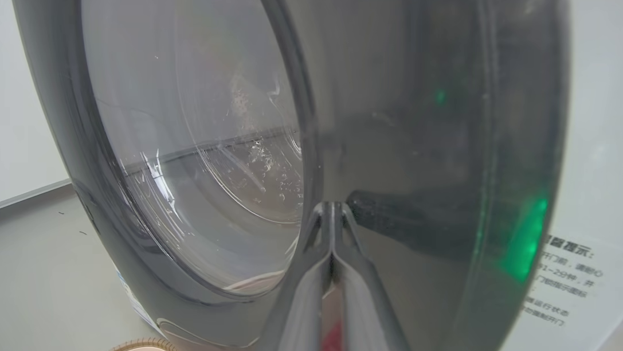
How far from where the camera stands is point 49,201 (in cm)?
93.9

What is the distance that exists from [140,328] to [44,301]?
0.789 feet

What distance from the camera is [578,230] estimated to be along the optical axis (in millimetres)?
104

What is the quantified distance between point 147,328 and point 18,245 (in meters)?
0.518

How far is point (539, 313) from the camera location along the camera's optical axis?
120 millimetres

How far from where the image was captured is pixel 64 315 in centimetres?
53.1

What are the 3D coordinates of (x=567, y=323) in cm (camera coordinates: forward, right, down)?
(11.6, 11.9, 6.8)

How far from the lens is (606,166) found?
9.5 centimetres

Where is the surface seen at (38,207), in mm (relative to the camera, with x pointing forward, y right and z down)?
(903, -885, 101)

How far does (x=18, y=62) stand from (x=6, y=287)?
54.2 cm

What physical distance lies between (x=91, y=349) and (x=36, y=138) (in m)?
0.617

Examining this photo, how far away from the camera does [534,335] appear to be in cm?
12.5

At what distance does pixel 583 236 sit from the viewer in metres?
0.104

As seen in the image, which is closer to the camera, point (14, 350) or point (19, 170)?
point (14, 350)

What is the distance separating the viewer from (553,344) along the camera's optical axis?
0.401ft

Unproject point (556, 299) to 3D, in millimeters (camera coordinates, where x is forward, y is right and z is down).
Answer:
(115, 111, 55)

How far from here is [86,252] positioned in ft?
2.341

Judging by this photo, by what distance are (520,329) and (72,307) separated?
0.760 meters

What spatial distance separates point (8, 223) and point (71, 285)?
42.3cm
